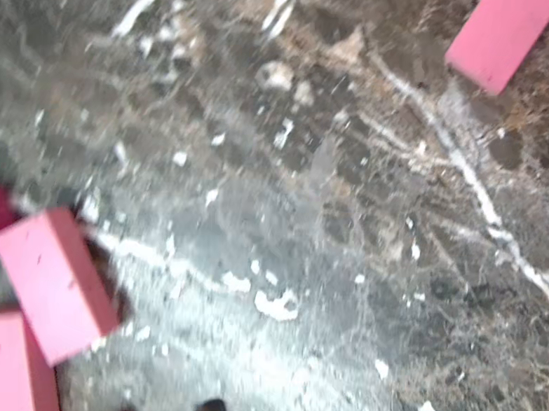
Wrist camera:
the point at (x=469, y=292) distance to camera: 21 cm
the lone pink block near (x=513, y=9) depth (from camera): 18 cm
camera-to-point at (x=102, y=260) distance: 26 cm
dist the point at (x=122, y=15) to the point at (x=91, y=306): 13 cm
